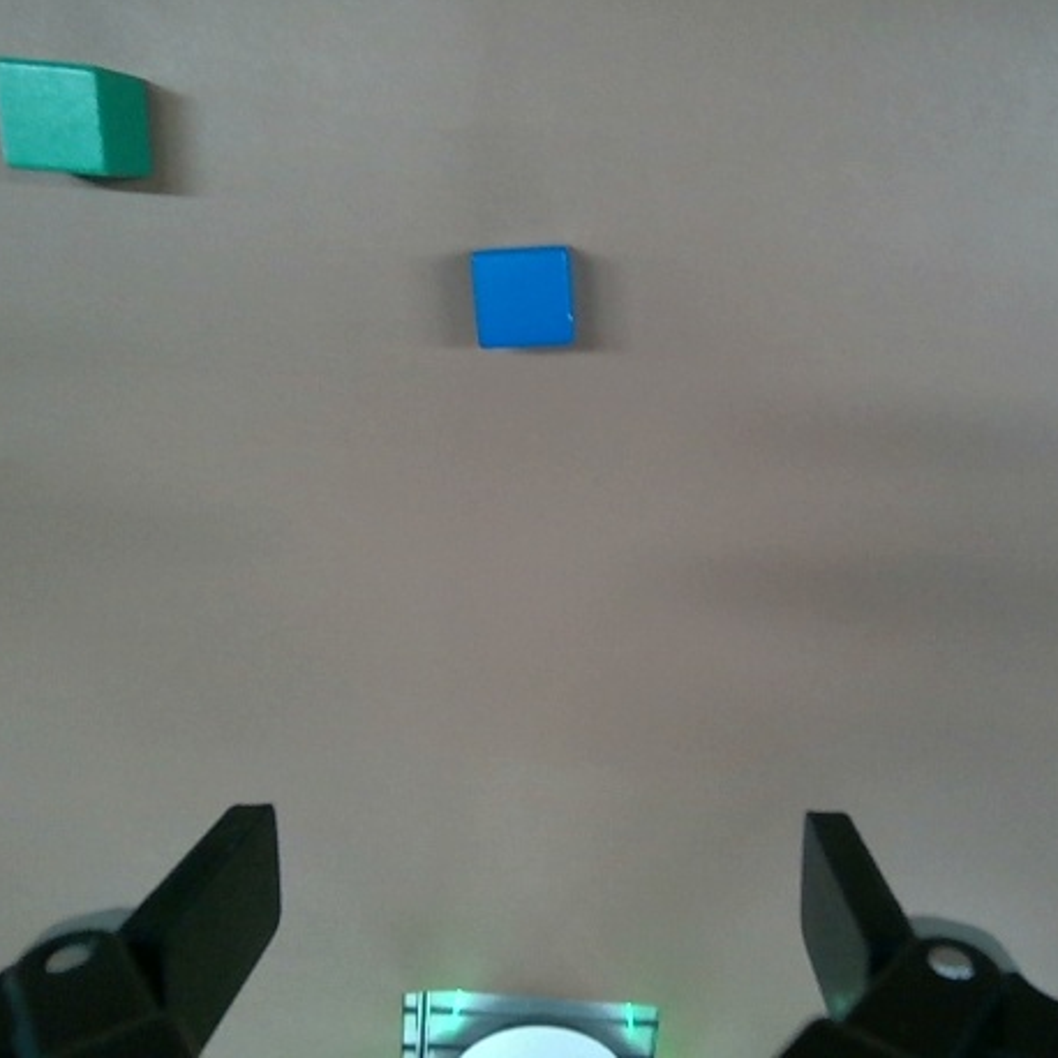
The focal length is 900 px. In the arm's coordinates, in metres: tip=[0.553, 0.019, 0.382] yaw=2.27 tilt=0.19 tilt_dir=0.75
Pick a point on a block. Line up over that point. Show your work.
Block: pixel (77, 121)
Where the gripper would land: (575, 415)
Offset right in the image: about -0.235 m
Offset up in the image: about 0.160 m
Image right, in the arm's axes = (cos(yaw), sin(yaw)) = (cos(2.27), sin(2.27)) = (-0.644, 0.765)
Image up, in the arm's axes = (-sin(yaw), cos(yaw)) = (-0.765, -0.644)
Move = offset right * image right + offset up * image up = -0.235 * (-0.644, 0.765) + 0.160 * (-0.765, -0.644) = (0.029, -0.283) m
Target = tip + move = (0.553, 0.019) + (0.029, -0.283) = (0.582, -0.264) m
Distance to move = sqrt(0.029^2 + (-0.283)^2) = 0.284 m
Already lined up (within 0.02 m)? 0.284 >= 0.02, so no
